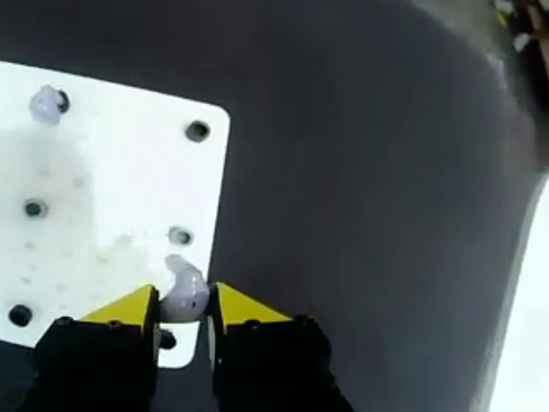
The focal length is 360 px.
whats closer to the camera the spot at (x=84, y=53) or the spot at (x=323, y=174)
The spot at (x=84, y=53)
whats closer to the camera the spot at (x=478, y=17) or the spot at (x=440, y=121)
The spot at (x=440, y=121)
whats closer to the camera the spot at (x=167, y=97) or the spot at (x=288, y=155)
The spot at (x=167, y=97)
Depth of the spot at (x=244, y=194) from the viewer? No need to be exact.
About 0.21 m
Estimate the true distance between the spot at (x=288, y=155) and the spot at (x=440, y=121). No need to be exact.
About 0.16 m
